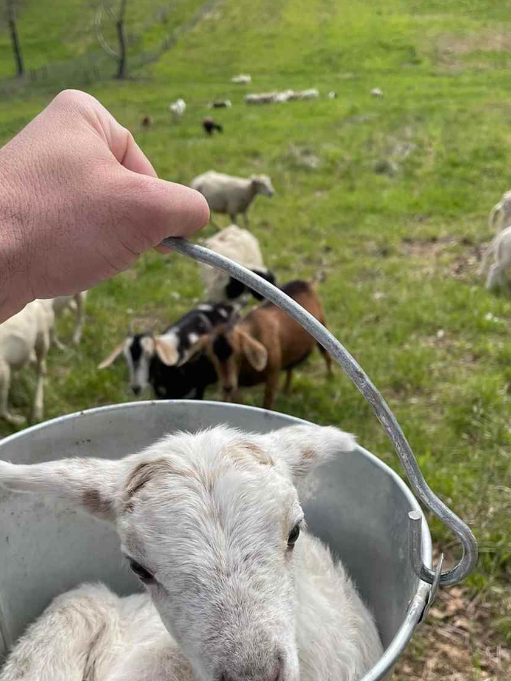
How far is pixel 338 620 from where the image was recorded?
2150mm

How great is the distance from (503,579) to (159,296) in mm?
4964

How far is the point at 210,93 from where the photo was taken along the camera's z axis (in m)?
25.3

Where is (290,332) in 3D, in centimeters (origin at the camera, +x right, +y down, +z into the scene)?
(27, -6, 558)

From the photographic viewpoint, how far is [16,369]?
5.92 metres

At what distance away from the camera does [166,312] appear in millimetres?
7436

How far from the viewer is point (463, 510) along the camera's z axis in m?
3.98

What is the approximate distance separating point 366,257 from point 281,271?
102cm

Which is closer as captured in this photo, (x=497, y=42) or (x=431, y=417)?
(x=431, y=417)

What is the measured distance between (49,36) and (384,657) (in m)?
42.8

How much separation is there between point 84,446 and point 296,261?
6.37 metres

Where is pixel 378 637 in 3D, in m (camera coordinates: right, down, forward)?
(0.39, 0.96, 2.25)

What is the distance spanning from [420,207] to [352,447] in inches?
341

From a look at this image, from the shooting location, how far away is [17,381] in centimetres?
608

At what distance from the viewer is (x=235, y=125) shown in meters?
18.1

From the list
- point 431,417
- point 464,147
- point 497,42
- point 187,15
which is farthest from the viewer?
point 187,15

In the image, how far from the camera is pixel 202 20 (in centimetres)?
3920

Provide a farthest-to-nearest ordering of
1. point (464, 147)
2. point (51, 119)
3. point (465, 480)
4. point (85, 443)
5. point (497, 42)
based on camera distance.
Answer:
point (497, 42)
point (464, 147)
point (465, 480)
point (85, 443)
point (51, 119)

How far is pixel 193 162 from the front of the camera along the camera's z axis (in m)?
13.7

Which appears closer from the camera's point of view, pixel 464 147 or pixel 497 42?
pixel 464 147

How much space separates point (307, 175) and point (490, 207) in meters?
3.42

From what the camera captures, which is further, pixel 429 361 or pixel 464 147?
pixel 464 147

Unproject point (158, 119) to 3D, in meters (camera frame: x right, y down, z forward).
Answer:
(-2.83, -6.38, 20.68)
